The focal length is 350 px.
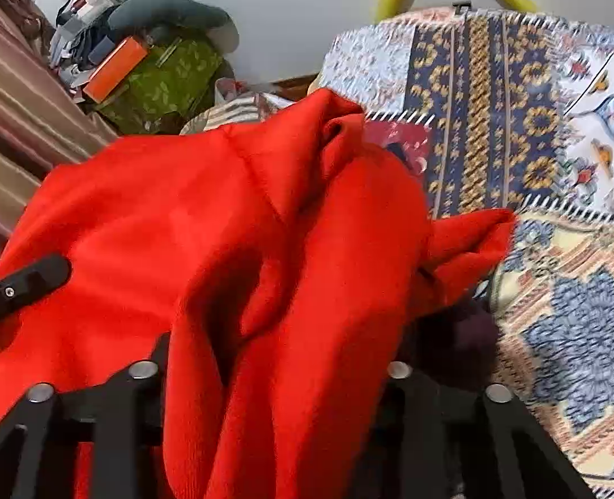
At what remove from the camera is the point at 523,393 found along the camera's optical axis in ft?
0.73

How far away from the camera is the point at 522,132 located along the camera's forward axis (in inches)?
12.18

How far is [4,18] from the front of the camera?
834 millimetres

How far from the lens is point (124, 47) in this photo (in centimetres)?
95.6

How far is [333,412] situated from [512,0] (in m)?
1.27

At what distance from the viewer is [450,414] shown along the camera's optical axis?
71 mm

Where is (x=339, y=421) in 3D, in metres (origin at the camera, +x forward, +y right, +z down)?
(0.071, 0.008, 0.038)

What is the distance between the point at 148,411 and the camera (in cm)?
7.0

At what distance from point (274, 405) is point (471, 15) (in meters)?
0.51

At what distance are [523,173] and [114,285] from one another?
35.7 cm

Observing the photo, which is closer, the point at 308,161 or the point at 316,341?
the point at 316,341

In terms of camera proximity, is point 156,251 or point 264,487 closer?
point 264,487

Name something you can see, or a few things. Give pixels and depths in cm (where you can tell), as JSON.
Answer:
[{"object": "green bag", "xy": [165, 81], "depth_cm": 114.2}, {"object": "patterned quilt", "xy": [590, 127]}, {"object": "red garment", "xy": [278, 297], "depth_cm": 8.5}]

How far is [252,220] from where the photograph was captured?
9.2 cm

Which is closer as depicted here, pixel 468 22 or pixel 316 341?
pixel 316 341

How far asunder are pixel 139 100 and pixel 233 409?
142.3 centimetres

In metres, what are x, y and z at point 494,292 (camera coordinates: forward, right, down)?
(0.270, 0.163, 0.040)

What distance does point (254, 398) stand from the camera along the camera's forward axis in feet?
0.24
